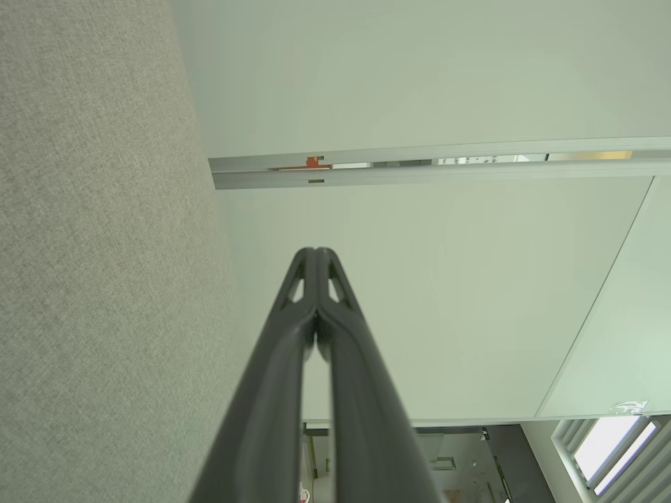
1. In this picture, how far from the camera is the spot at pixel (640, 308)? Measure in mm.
960 millimetres
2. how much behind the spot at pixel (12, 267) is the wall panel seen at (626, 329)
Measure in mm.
863 millimetres
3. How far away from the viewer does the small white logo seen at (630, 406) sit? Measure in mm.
1226 millimetres
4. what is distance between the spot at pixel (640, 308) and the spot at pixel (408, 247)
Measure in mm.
665 millimetres
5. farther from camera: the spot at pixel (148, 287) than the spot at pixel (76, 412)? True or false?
True
